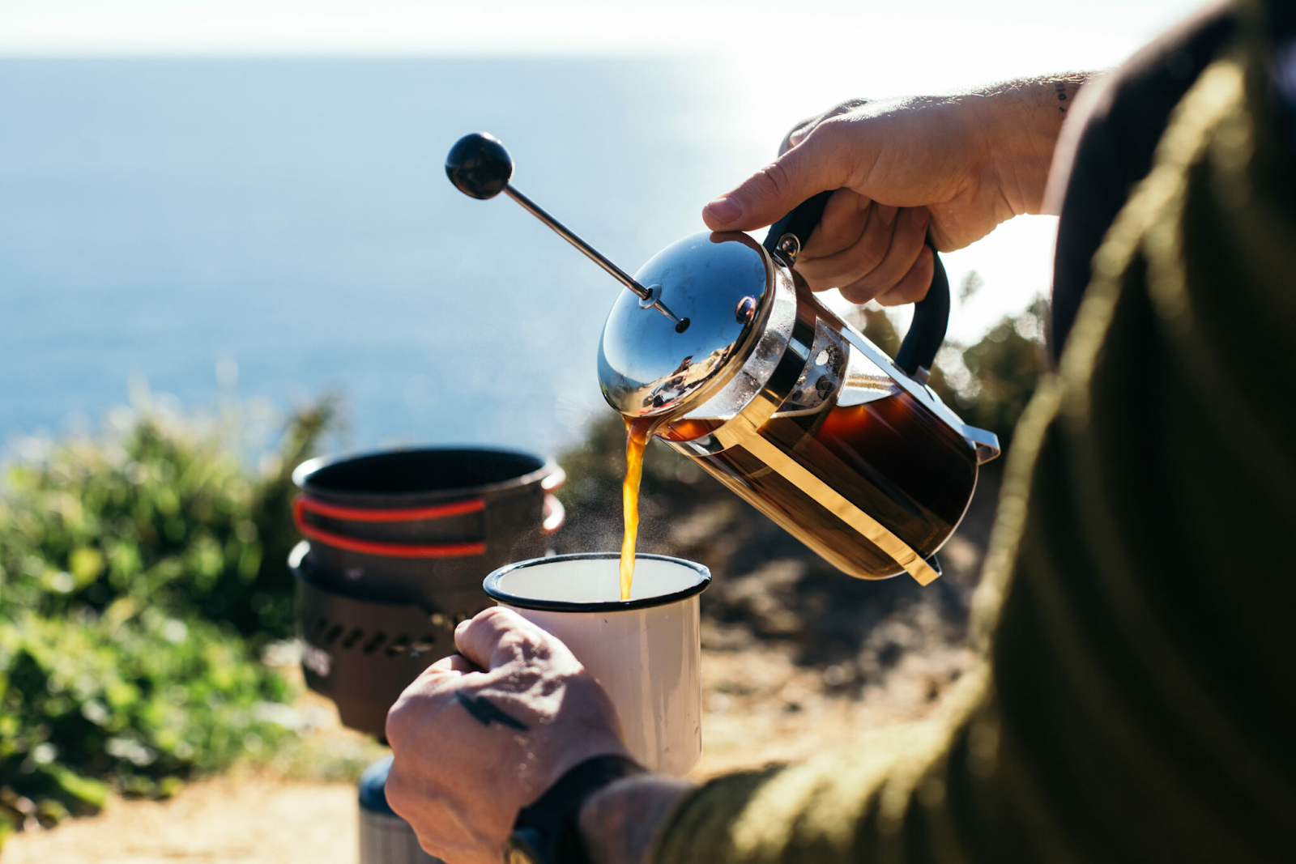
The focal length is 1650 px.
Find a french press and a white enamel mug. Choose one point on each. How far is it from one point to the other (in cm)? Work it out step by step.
French press: at (781, 386), depth ≈ 63.6 cm
White enamel mug: at (625, 640), depth ≈ 57.7 cm
Difference across the image ≈ 10.8 cm
Depth difference = 63.6 − 57.7 = 5.9 cm
Total distance = √(difference across the image² + depth difference²) = √(10.8² + 5.9²) = 12.3 cm
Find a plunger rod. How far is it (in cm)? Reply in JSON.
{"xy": [587, 250], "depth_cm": 63.5}
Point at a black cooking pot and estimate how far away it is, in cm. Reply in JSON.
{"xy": [406, 559], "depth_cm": 80.0}
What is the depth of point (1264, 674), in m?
0.39
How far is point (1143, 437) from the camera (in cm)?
39.8
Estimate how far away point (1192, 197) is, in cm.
39.2
